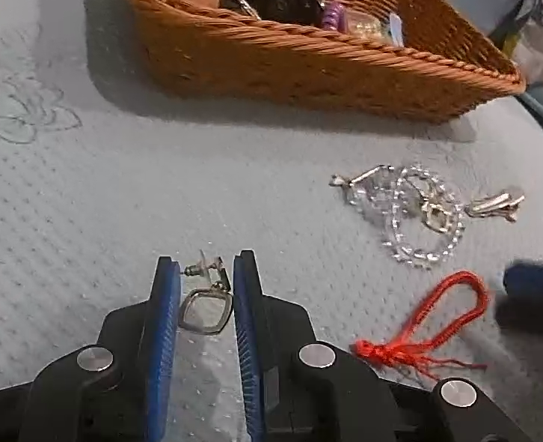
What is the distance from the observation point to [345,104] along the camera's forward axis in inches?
11.07

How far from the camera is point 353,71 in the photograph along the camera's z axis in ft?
0.79

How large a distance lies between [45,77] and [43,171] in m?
0.07

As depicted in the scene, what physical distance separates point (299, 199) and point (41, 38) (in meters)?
0.17

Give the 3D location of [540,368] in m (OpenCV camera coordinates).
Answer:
(0.141, 0.081, 0.202)

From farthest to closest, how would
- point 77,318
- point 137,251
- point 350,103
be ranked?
point 350,103 → point 137,251 → point 77,318

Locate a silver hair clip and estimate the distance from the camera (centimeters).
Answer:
(497, 204), 27.7 centimeters

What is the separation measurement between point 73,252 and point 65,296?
0.02 metres

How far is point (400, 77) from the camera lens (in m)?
0.25

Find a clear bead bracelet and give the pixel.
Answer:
[415,211]

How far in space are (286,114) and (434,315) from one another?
13.8 cm

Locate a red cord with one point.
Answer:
(445, 320)

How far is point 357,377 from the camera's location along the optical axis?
0.08 m

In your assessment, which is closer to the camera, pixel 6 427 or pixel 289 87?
pixel 6 427

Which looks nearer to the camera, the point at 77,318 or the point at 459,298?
the point at 77,318

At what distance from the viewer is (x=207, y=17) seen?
0.18 m

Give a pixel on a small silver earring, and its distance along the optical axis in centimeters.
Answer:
(206, 303), 15.9 centimeters

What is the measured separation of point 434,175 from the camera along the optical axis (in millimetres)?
278

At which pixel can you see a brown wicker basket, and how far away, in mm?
[307,58], 219 mm

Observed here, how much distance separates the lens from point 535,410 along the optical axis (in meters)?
0.18

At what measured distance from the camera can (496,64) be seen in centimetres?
31.5

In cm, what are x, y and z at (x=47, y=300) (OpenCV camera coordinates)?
(-7.3, 2.8, 14.0)
